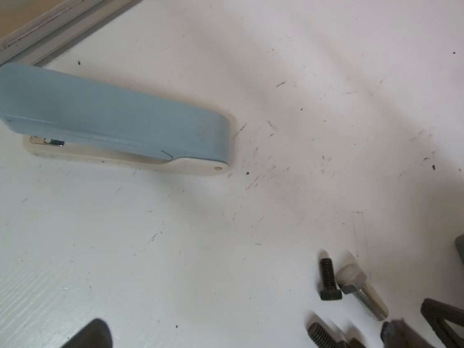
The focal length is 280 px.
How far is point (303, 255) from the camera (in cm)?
24.9
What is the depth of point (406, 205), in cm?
29.1
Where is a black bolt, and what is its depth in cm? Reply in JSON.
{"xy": [331, 294], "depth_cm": 23.6}
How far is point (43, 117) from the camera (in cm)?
16.1
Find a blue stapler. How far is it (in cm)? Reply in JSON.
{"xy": [77, 118], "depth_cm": 16.8}
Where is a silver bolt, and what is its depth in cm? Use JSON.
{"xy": [353, 280], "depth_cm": 23.1}
